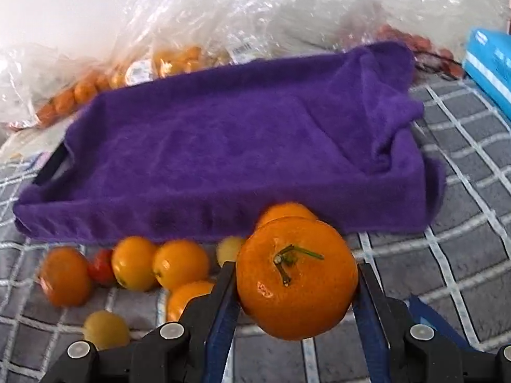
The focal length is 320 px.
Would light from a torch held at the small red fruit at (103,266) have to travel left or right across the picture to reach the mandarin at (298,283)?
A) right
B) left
A) right
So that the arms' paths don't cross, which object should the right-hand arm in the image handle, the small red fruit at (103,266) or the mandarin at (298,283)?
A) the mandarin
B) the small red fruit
A) the mandarin
